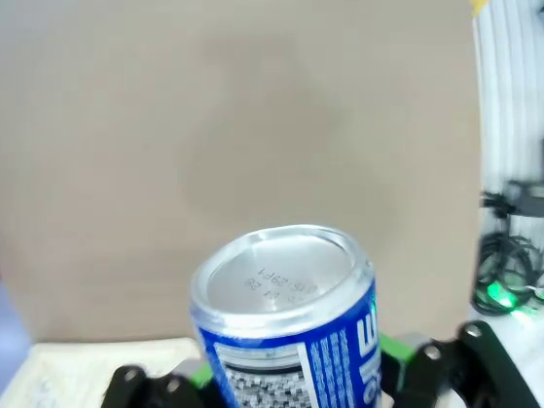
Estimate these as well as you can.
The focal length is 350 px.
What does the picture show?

A black and green gripper holds an upside-down blue and silver can above a plain beige surface, with dark cables off to the right.

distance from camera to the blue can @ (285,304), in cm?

8.6 centimetres

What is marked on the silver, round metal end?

small printed characters

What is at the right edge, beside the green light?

a bundle of black cables

